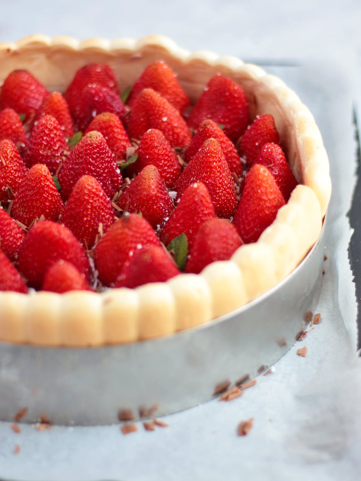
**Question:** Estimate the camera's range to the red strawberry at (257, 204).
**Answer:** Around 45 cm.

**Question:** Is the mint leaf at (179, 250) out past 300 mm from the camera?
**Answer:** yes

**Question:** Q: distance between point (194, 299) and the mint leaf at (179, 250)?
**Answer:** It comes to 4 cm.

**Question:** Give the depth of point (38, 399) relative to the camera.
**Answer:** Somewhere near 42 cm.

